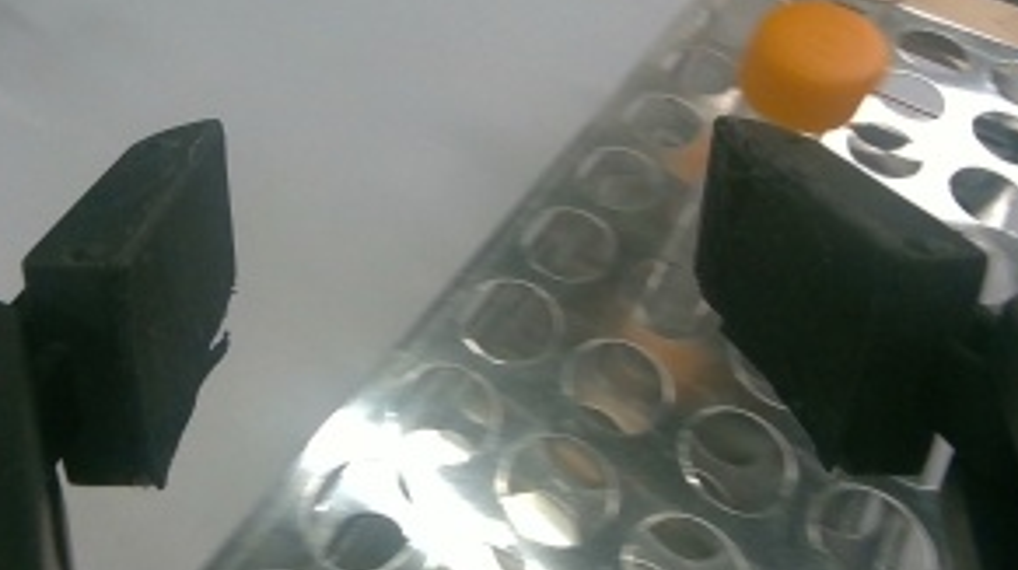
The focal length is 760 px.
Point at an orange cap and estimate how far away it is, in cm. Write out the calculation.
Position in the image: (816, 57)
Edge pixels: (754, 36), (870, 93)
Span in the image = √((870 − 754)² + (93 − 36)²) = 129 px
Physical span ≈ 1.9 cm
Depth = focal length × physical span ÷ span in the image = 760 × 1.9 ÷ 129 = 11.2 cm
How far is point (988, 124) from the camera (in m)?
0.19
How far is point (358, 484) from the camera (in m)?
0.13
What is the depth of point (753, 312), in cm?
8.7
